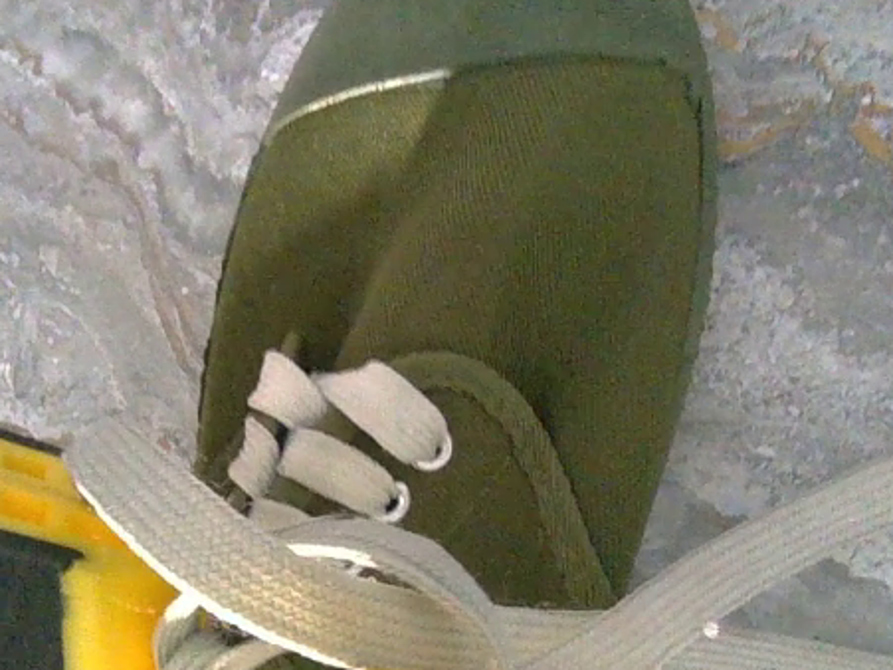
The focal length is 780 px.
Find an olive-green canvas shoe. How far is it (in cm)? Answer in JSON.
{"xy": [478, 209], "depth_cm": 13.7}
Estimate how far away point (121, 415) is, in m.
0.23
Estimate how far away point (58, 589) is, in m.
0.11
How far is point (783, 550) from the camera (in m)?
0.14
